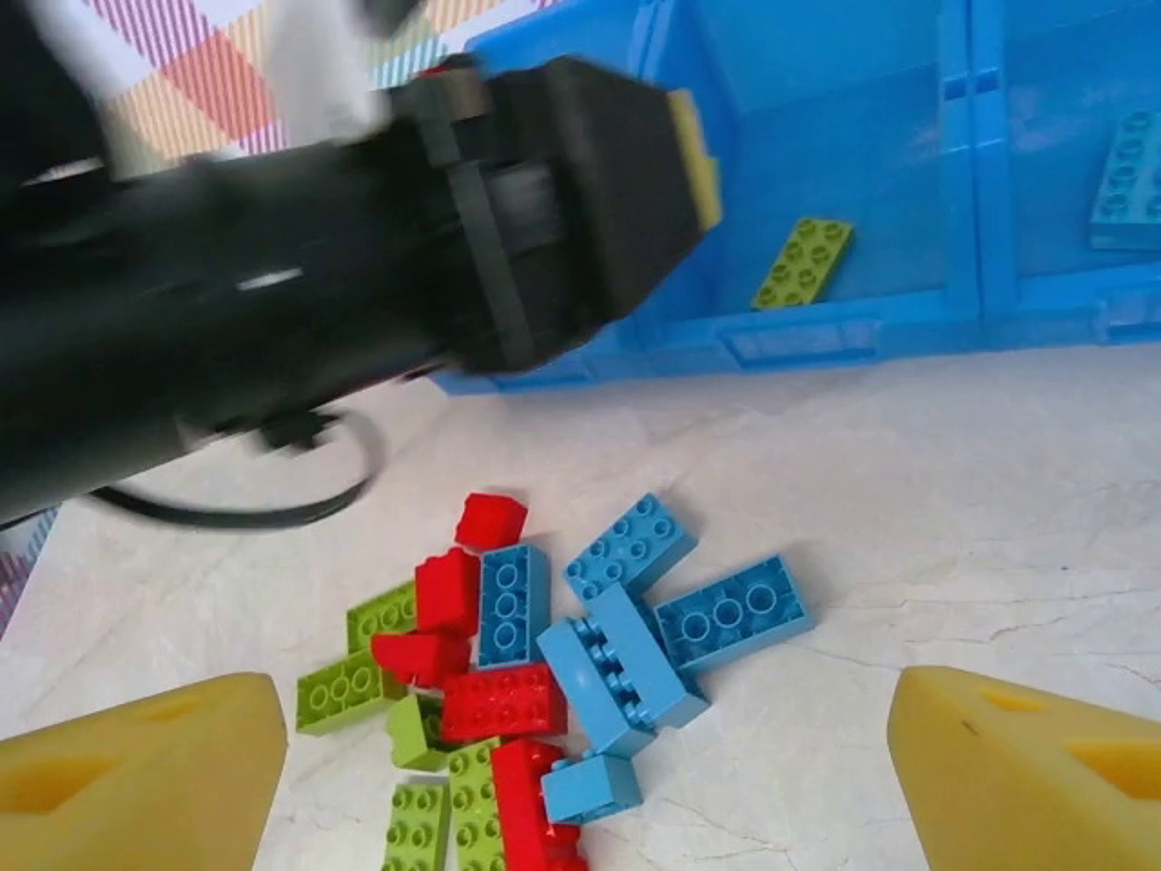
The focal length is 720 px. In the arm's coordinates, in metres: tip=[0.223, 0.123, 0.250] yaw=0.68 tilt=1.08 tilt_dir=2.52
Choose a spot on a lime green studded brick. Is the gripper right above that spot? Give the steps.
Lime green studded brick: at (795, 280)
Spot straight below the gripper: (863, 819)
Gap right in the picture: about 0.022 m, after correcting for the viewing angle (in raw pixels, the point is left of the landing spot)
Gap up in the picture: about 0.261 m
Picture right, in the arm's axes = (cos(yaw), sin(yaw)) = (cos(0.68), sin(0.68)) = (0.778, 0.629)
Picture up, in the arm's axes = (-sin(yaw), cos(yaw)) = (-0.629, 0.778)
Move = gap right * picture right + gap up * picture up = 0.022 * (0.778, 0.629) + 0.261 * (-0.629, 0.778) = (-0.147, 0.217) m
Target = tip + move = (0.223, 0.123) + (-0.147, 0.217) = (0.076, 0.340) m
Length of the move = sqrt((-0.147)^2 + 0.217^2) = 0.262 m
Lined up (within 0.02 m)? 0.262 >= 0.02, so no
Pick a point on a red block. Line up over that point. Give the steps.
Red block: at (510, 703)
Spot straight below the gripper: (863, 819)
Gap right in the picture: about -0.152 m
Gap up in the picture: about 0.056 m
Picture right, in the arm's axes = (cos(yaw), sin(yaw)) = (cos(0.68), sin(0.68)) = (0.778, 0.629)
Picture up, in the arm's axes = (-sin(yaw), cos(yaw)) = (-0.629, 0.778)
Move = gap right * picture right + gap up * picture up = -0.152 * (0.778, 0.629) + 0.056 * (-0.629, 0.778) = (-0.153, -0.052) m
Target = tip + move = (0.223, 0.123) + (-0.153, -0.052) = (0.070, 0.071) m
Length of the move = sqrt((-0.153)^2 + (-0.052)^2) = 0.162 m
Lined up before moving (within 0.02 m)? 0.162 >= 0.02, so no
